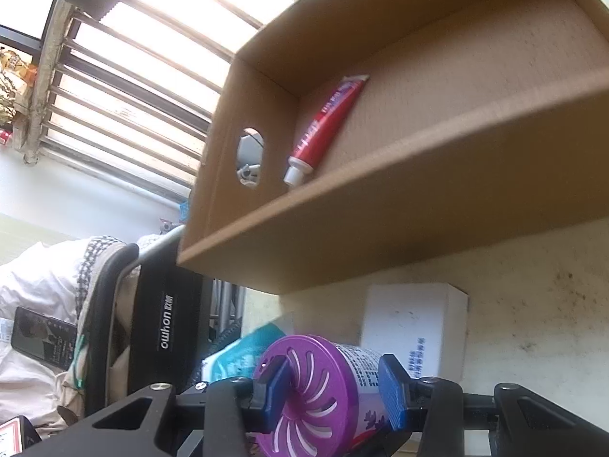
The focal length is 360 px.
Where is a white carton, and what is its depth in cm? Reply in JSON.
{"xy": [414, 329], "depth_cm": 19.9}
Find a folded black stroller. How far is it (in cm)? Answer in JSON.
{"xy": [162, 329], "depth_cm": 50.6}
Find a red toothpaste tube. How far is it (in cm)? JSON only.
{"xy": [328, 129], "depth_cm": 34.4}
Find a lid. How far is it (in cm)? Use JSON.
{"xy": [305, 409], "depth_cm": 12.0}
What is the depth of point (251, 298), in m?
0.375
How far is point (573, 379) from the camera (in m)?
0.160
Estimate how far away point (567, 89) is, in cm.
9.4
